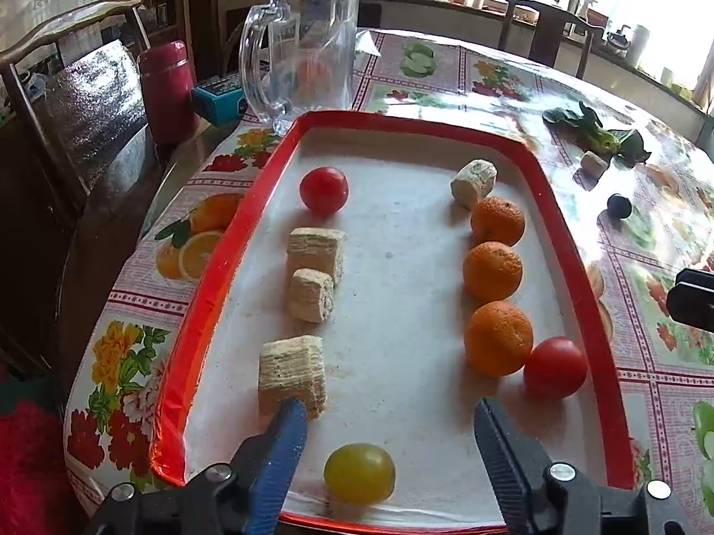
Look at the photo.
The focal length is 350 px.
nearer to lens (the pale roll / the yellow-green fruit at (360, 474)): the yellow-green fruit
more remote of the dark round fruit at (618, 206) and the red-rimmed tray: the dark round fruit
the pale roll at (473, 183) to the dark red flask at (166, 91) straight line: 37.1 cm
